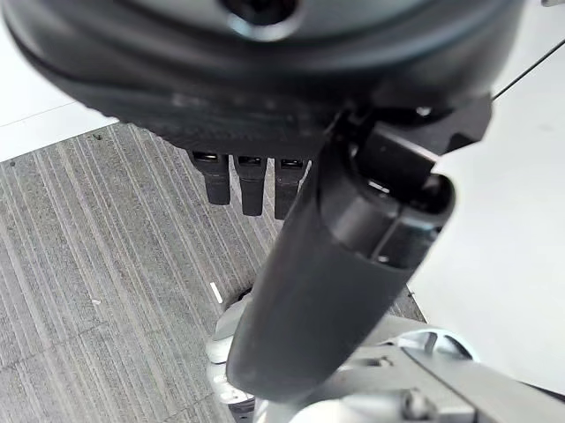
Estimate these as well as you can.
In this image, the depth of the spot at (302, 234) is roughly 61 mm.
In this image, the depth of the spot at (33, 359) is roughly 507 mm.
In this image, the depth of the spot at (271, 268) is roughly 72 mm.
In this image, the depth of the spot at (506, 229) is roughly 367 mm.
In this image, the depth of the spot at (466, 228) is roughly 430 mm.
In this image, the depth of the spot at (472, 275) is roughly 464 mm.
